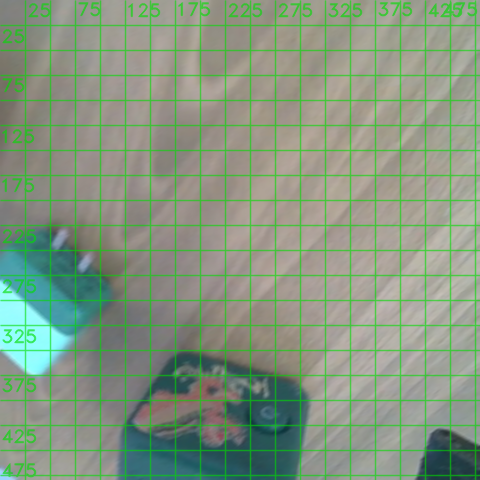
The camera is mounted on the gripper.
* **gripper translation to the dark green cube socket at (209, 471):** right by 1 centimetre, down by 4 centimetres, forward by 4 centimetres
